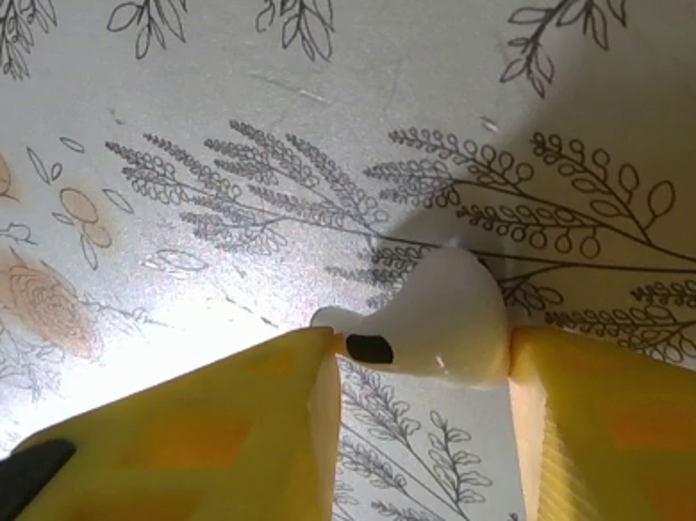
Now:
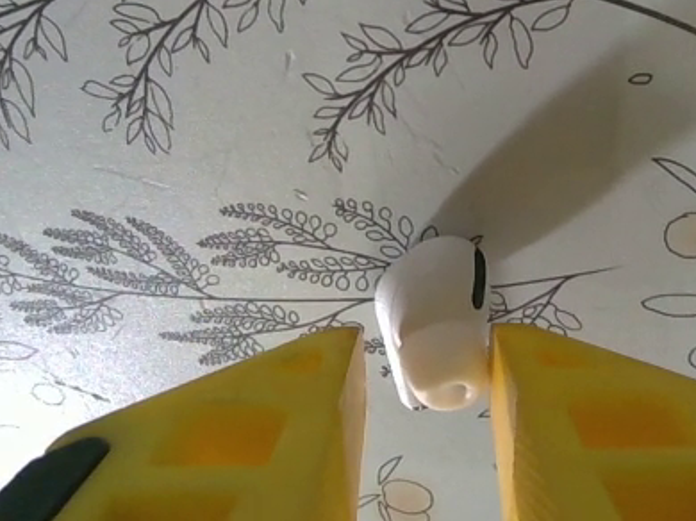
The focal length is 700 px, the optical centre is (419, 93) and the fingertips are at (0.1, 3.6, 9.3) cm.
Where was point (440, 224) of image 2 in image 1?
[679, 180]
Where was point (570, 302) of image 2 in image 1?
out of view
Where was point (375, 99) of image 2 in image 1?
out of view
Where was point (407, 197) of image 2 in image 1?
[634, 138]
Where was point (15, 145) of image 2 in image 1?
[170, 44]
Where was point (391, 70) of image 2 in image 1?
out of view
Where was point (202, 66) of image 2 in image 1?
out of view
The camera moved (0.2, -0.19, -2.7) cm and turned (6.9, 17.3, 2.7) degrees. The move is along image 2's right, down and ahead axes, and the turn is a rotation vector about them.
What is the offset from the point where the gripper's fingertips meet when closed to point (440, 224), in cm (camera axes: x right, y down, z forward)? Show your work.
Match in image 1: (679, 180)
Lens distortion: small
Corrected for the turn = (679, 180) rotated by (-6.9, -17.3, -2.7) degrees = (465, 252)
Parallax in y = 252 - 224 = 28 px
Pixels from centre = 252 - 93 = 159 px
Depth = (focal length * move down - pixels from centre * move ahead) / parallax = (700 * (-0.19) - 159 * (-2.7)) / 28 = (-133 - (-429.3)) / 28 = 296.3 / 28 = 10.6 cm
Right of the camera = (x - centre x) * depth / focal length = (440 - 419) * 10.6 / 700 = 0.3 cm
Down from the camera = (y - centre y) * depth / focal length = (224 - 93) * 10.6 / 700 = 2.0 cm
Offset = (right, down, depth) - fingertips = (0.3, 2.0, 10.6) - (0.1, 3.6, 9.3) = (0.2, -1.6, 1.3) cm
Would the fingertips close on that exact spot? no
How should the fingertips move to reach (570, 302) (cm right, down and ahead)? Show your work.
Match in image 1: out of view, so can't triangulate
Depth by eye ≈ 10.6 cm
Right of the camera = (x - centre x) * depth / focal length = (570 - 419) * 10.6 / 700 = 2.3 cm
Down from the camera = (y - centre y) * depth / focal length = (302 - 93) * 10.6 / 700 = 3.2 cm
Offset = (right, down, depth) - fingertips = (2.3, 3.2, 10.6) - (0.1, 3.6, 9.3) = (2.2, -0.4, 1.3) cm
Would the fingertips close on that exact spot? maybe
